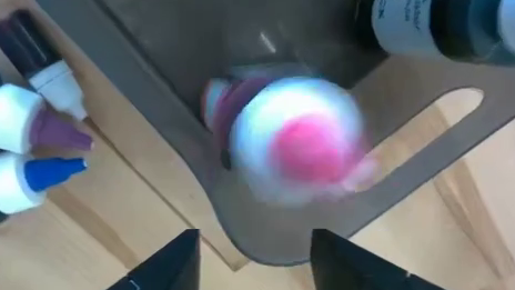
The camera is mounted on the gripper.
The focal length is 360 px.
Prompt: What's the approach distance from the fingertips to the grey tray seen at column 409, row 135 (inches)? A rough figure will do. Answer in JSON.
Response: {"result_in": 4}

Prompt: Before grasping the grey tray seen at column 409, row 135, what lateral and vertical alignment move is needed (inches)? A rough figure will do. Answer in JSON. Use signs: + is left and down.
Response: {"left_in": -3, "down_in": -1}

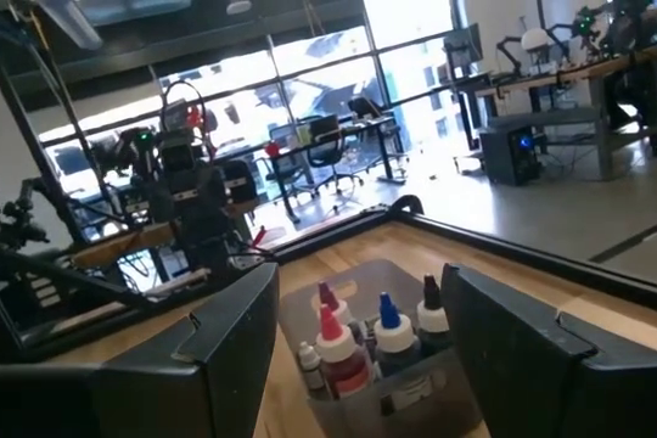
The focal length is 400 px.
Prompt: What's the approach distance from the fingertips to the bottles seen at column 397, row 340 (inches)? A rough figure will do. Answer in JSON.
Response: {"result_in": 5}

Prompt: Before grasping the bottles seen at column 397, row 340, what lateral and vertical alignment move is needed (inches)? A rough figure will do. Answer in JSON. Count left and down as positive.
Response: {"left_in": -1, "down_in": 5}

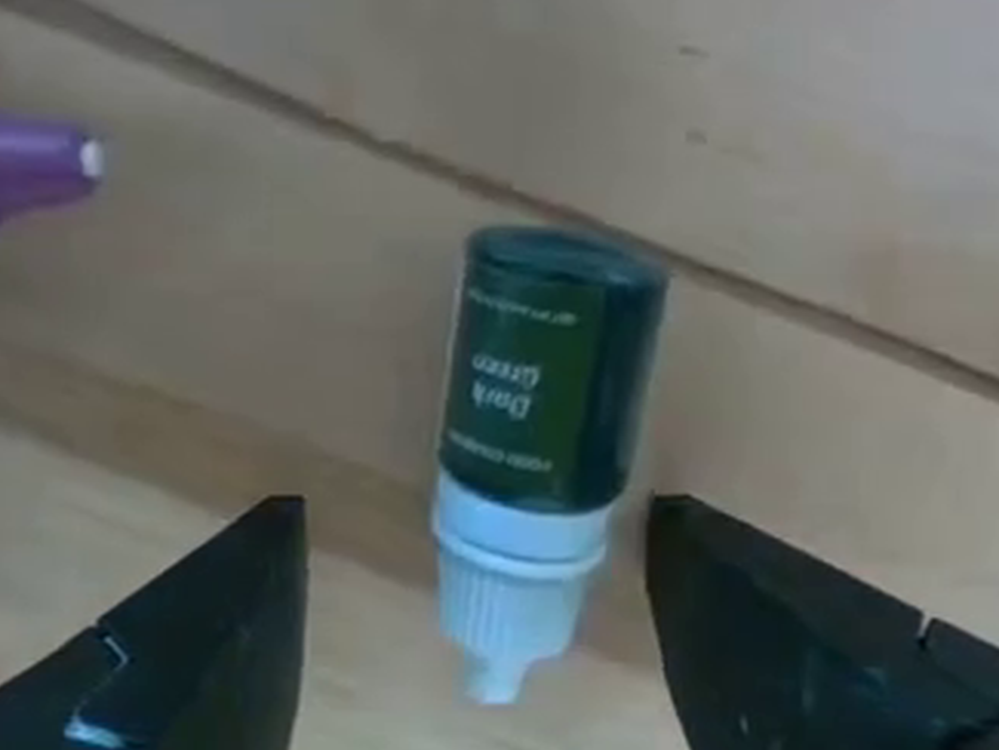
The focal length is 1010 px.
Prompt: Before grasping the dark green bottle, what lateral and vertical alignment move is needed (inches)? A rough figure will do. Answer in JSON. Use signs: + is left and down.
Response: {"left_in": 0, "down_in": -1}

